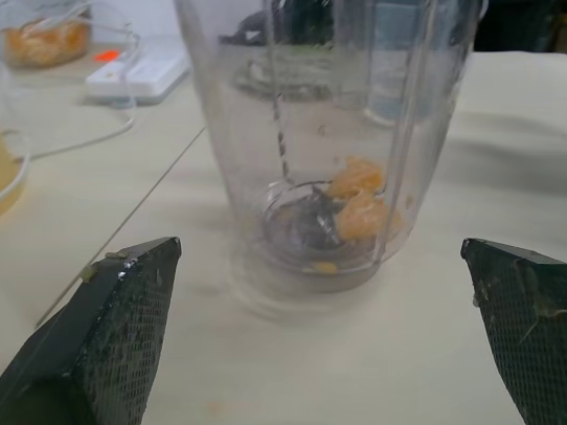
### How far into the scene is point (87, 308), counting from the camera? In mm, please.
About 62 mm from the camera.

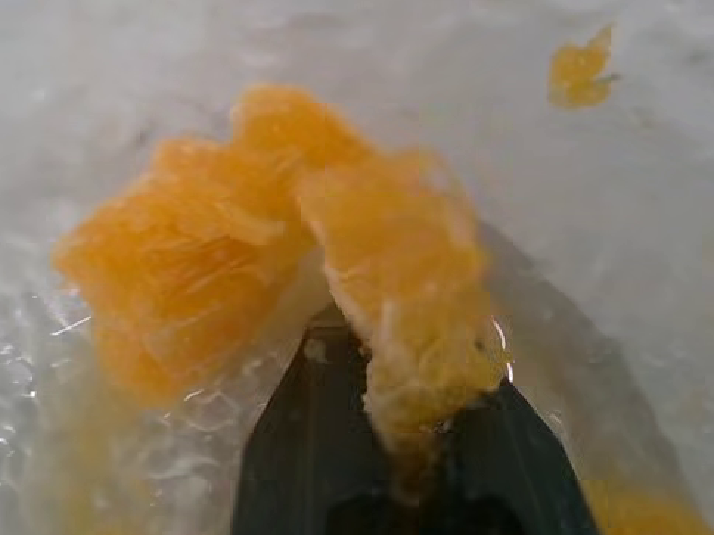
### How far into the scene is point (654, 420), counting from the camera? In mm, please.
About 104 mm from the camera.

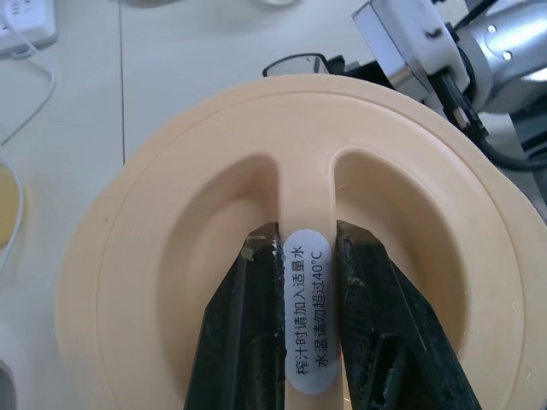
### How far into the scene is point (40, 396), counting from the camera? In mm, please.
About 279 mm from the camera.

